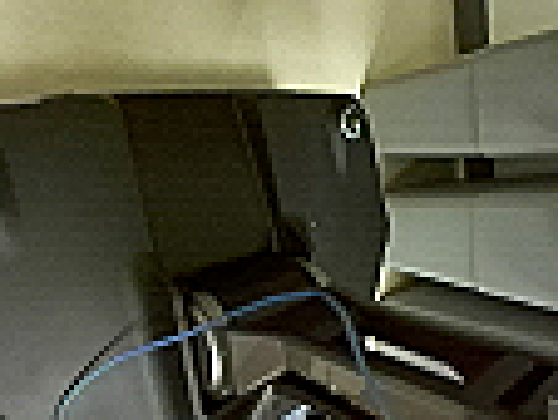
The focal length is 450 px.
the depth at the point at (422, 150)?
Its depth is about 1042 millimeters.
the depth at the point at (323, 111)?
Its depth is about 736 millimeters.
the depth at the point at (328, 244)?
Its depth is about 717 millimeters.
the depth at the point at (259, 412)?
Its depth is about 124 millimeters.
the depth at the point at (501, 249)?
Its depth is about 874 millimeters.
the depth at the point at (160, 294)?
Its depth is about 538 millimeters.
